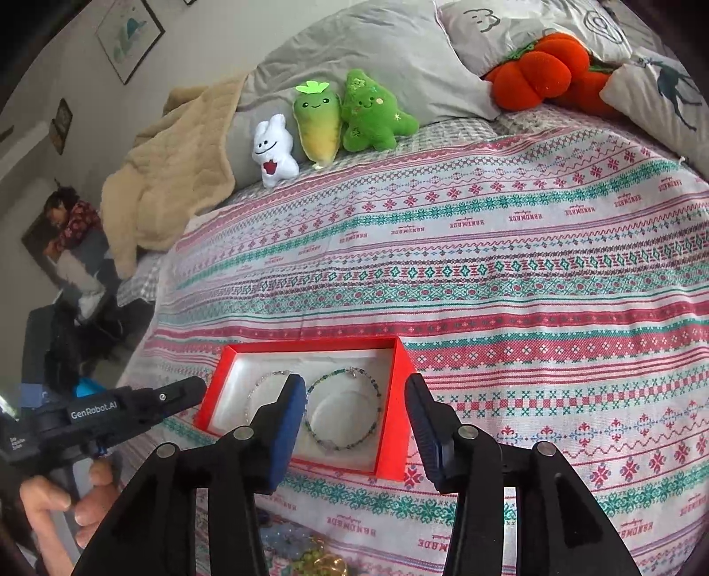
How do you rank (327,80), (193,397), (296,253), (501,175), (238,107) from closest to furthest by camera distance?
(193,397) → (501,175) → (296,253) → (327,80) → (238,107)

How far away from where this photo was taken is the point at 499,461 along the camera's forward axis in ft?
0.202

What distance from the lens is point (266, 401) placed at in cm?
21.5

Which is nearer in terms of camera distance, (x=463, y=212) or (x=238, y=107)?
(x=463, y=212)

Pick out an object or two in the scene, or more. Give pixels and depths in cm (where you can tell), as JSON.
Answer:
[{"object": "green bracelet", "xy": [376, 390]}, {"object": "beige blanket", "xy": [164, 173], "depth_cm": 72.5}]

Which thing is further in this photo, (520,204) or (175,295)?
(175,295)

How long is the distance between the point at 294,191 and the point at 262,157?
234 millimetres

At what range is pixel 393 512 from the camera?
148 millimetres

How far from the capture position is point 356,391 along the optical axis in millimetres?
187

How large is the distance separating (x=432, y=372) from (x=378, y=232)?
0.186m

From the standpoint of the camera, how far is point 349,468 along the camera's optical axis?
5.83 inches

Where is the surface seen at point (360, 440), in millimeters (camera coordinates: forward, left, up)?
(164, -3, -83)

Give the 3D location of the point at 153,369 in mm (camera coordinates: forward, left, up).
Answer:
(354, 334, -94)

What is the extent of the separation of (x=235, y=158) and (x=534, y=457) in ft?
2.777

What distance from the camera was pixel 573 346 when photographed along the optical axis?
0.160 meters

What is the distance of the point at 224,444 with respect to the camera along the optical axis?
7.1 centimetres

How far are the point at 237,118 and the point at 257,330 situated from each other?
70.4 centimetres

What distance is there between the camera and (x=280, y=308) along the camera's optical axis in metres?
0.317
